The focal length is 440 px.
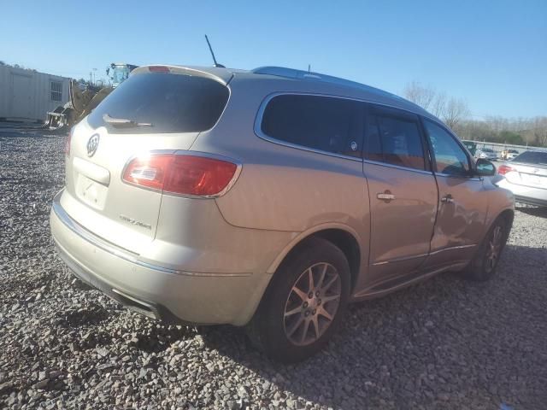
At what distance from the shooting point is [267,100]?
8.64 feet

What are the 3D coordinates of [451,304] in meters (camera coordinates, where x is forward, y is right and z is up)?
(4.18, 1.69, -0.94)

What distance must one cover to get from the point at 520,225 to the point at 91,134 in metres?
8.21

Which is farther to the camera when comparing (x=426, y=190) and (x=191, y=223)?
(x=426, y=190)

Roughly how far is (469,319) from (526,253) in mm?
3094

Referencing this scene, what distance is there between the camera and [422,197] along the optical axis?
11.6 ft

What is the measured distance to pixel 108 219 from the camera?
2521 mm

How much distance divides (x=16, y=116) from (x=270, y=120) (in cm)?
2708

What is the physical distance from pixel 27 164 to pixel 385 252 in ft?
31.0

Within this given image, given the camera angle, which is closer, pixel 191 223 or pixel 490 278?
pixel 191 223

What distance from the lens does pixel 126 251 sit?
2.35 metres

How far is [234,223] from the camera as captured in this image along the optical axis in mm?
2291

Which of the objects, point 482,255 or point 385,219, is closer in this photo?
point 385,219

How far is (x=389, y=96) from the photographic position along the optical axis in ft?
12.1

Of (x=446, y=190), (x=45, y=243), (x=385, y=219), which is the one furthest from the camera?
(x=45, y=243)

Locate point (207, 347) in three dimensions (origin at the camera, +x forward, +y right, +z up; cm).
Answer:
(292, -44, -94)

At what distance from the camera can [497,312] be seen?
13.5 feet

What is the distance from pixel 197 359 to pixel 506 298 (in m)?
3.33

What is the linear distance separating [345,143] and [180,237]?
1.37 m

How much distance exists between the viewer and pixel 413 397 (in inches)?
104

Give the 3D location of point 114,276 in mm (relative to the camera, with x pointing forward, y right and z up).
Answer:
(2375, -852, -383)

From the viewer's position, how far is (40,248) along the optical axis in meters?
4.38

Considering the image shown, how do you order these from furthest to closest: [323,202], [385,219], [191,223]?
[385,219] > [323,202] > [191,223]
